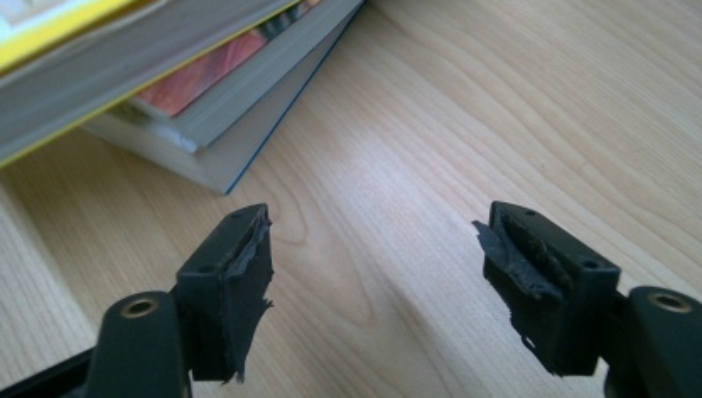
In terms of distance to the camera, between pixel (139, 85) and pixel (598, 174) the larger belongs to pixel (598, 174).
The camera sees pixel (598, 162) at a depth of 0.17 meters.
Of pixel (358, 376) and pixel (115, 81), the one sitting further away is pixel (358, 376).
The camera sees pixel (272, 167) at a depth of 0.14 meters.
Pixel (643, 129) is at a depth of 0.18 meters.
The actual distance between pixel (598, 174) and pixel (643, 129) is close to 0.04 meters.
